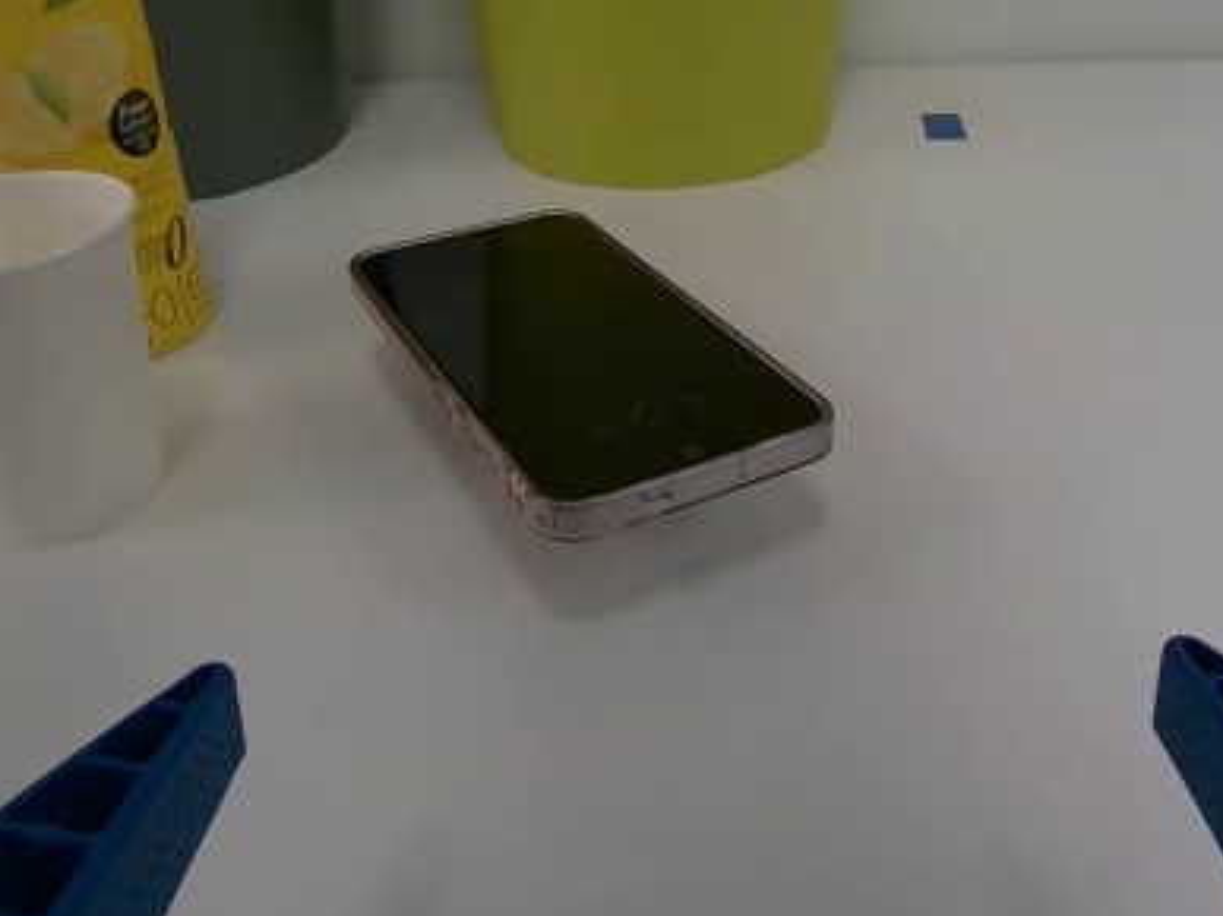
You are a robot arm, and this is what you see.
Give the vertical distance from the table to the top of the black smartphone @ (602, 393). 1.6 inches
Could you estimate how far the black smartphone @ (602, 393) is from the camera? 12.3 inches
